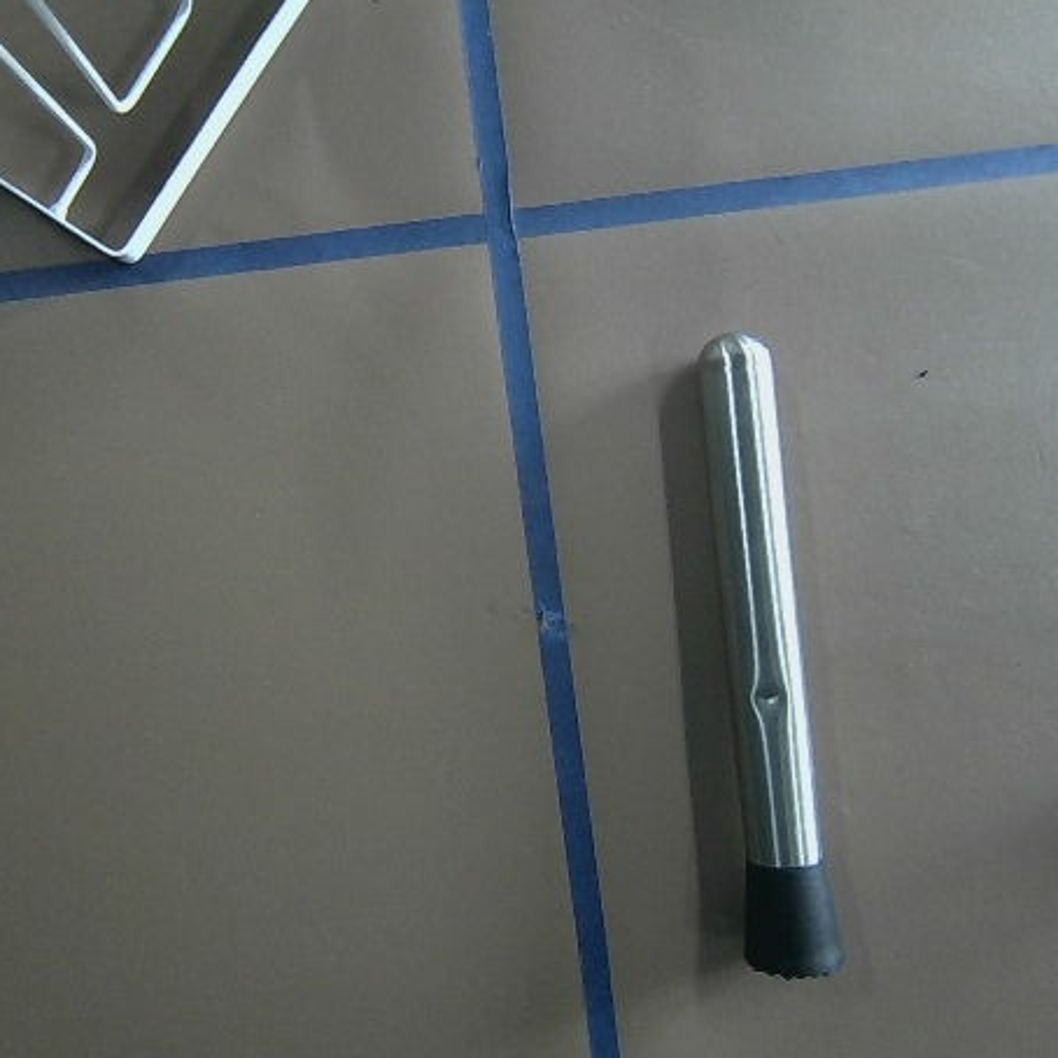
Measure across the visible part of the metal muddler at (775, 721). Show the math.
Actual span ≈ 20.8 cm
Edge pixels: (745, 335), (796, 976)
Apparent span = √((796 - 745)² + (976 - 335)²) = 643 px
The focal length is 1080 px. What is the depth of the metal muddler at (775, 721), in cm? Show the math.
Depth = focal length · actual span / apparent span = 1080 · 20.8 / 643 = 34.9 cm
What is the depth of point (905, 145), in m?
0.366
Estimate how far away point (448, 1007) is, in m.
0.367
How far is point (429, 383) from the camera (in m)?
0.362
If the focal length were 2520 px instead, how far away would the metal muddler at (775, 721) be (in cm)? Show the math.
Depth = focal length · actual span / apparent span = 2520 · 20.8 / 643 = 81.5 cm
